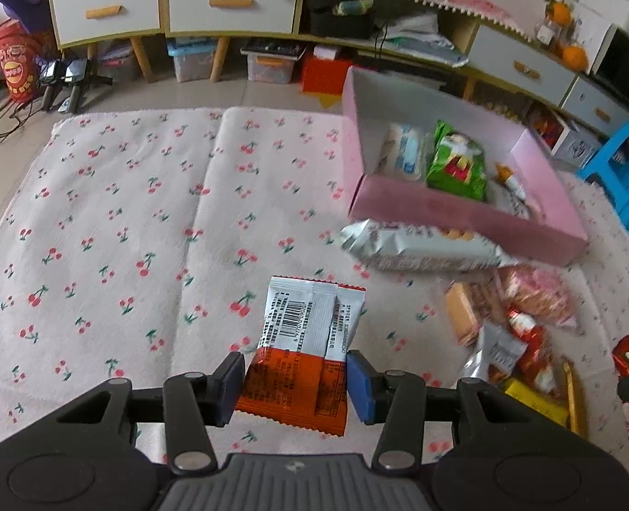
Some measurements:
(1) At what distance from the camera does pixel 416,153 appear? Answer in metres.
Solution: 0.291 m
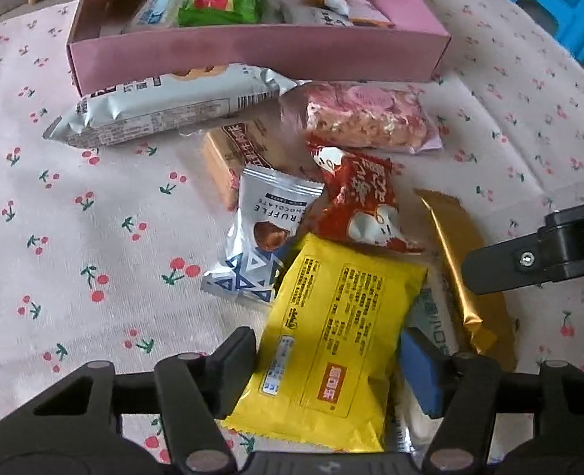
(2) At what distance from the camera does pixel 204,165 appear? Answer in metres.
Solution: 0.211 m
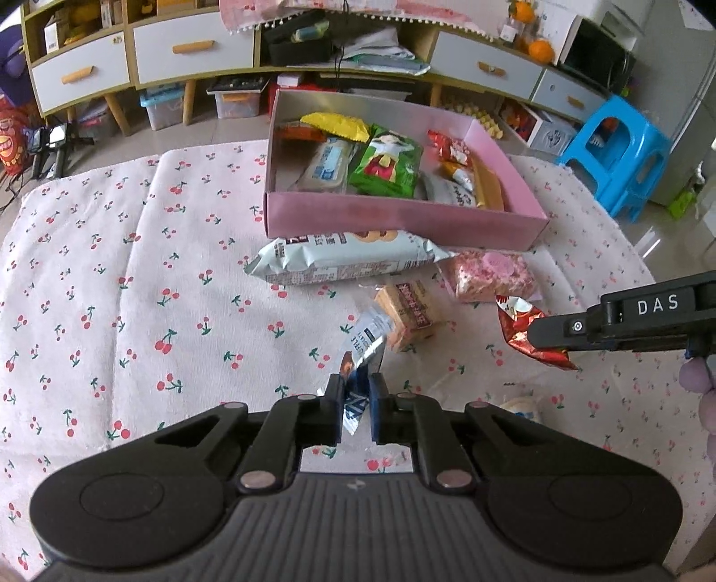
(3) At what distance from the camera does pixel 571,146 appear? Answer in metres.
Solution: 1.063 m
